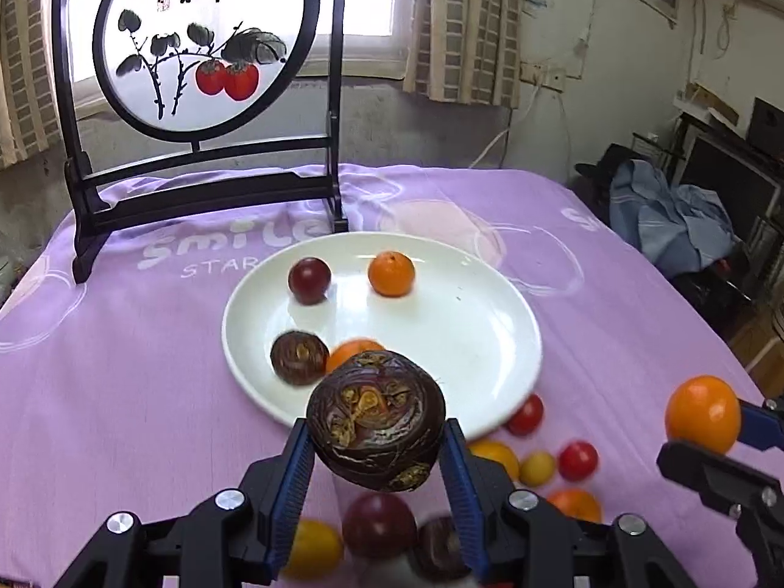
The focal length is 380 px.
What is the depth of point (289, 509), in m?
0.083
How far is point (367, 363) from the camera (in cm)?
12.1
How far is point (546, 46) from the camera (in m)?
0.854
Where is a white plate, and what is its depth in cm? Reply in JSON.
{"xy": [463, 322], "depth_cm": 33.6}
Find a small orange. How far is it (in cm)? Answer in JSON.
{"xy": [392, 270], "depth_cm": 34.0}
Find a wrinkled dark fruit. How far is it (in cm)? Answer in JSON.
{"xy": [375, 415], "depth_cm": 10.8}
